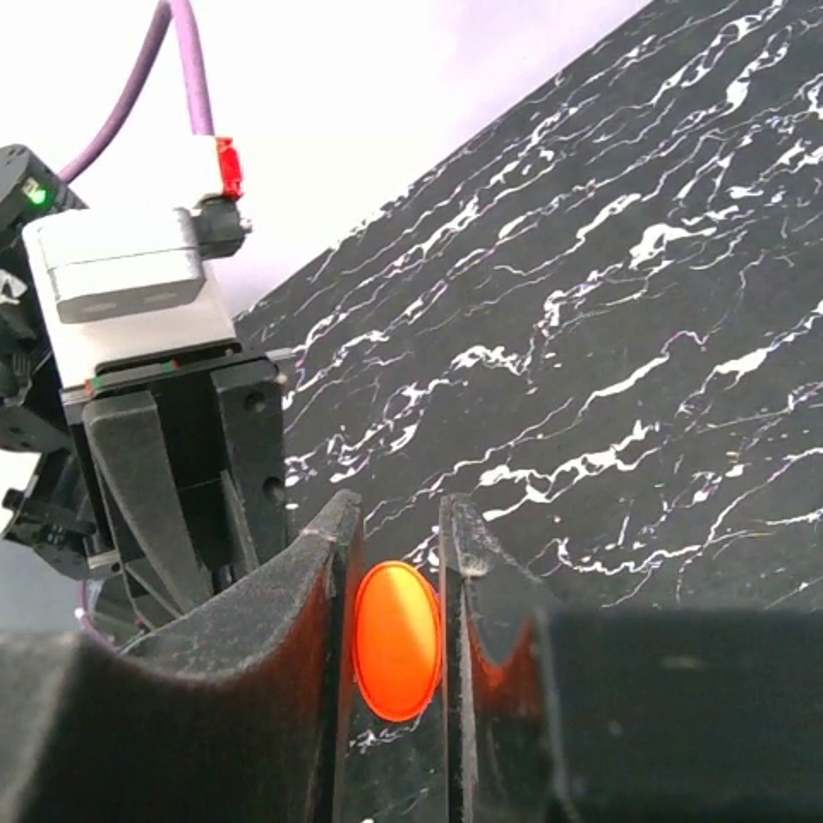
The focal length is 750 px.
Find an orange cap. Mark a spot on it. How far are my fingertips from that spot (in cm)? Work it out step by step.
Where the fingertips would meet: at (400, 507), depth: about 14.9 cm
Orange cap: at (395, 609), depth: about 14.9 cm
Forward = object depth - fingertip depth = 14.9 - 14.9 = 0.0 cm
Right of the fingertips: about -0.1 cm
Down from the fingertips: about 2.1 cm
Total distance = sqrt(forward^2 + right^2 + down^2) = sqrt(0.0^2 + (-0.1)^2 + 2.1^2) = 2.1 cm
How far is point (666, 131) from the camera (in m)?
0.555
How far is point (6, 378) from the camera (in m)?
0.330
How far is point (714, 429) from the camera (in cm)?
40.9
